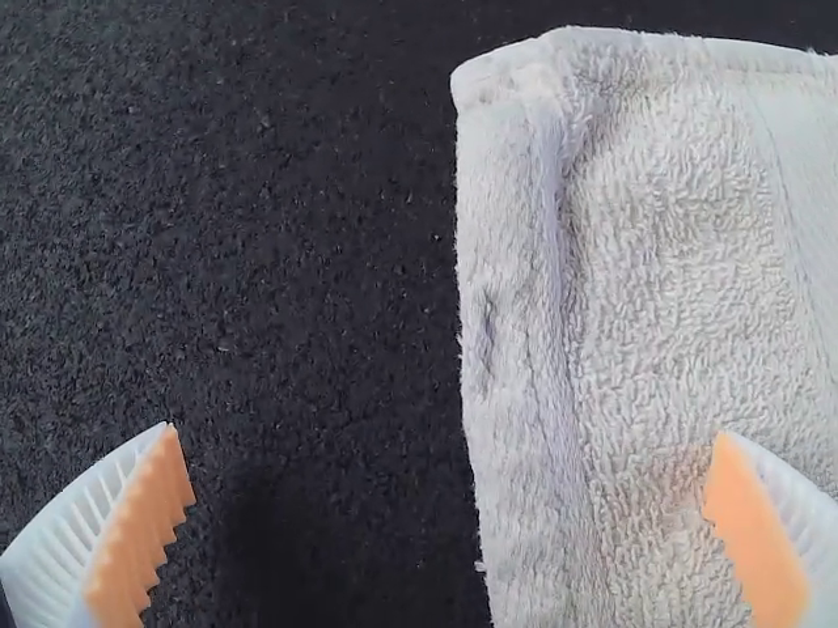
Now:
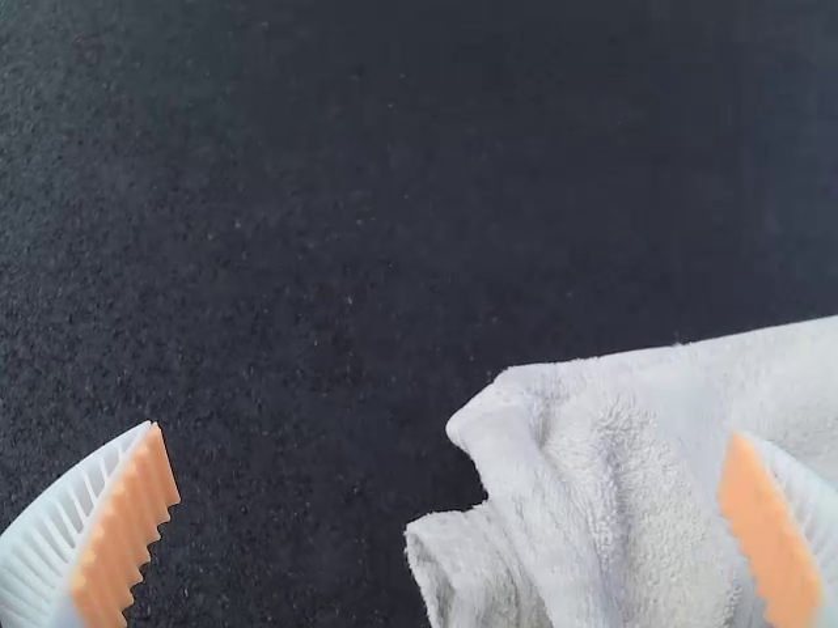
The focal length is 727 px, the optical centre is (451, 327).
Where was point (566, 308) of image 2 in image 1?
out of view
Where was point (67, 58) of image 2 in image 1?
out of view
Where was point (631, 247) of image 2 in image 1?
out of view
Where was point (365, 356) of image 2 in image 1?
out of view
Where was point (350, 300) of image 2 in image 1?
out of view
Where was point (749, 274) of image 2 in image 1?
out of view
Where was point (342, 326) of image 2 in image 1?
out of view
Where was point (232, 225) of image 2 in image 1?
out of view
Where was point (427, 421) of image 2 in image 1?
out of view
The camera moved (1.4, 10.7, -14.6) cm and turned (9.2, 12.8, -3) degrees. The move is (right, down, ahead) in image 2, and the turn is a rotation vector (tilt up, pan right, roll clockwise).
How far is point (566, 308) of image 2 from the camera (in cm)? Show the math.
Match in image 1: out of view, so can't triangulate
Depth by eye ≈ 23.4 cm
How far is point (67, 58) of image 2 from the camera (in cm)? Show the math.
Match in image 1: out of view, so can't triangulate
Depth by eye ≈ 25.5 cm
